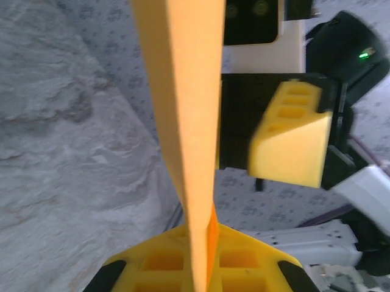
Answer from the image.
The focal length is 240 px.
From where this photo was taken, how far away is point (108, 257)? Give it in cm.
I'd estimate 37 cm.
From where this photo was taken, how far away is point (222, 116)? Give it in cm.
I'd estimate 17 cm.
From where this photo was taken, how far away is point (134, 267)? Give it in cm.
I'd estimate 6 cm.
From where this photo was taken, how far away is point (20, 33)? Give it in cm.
I'd estimate 46 cm.
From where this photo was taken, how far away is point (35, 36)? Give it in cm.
I'd estimate 49 cm.
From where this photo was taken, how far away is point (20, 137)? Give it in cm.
I'd estimate 35 cm.
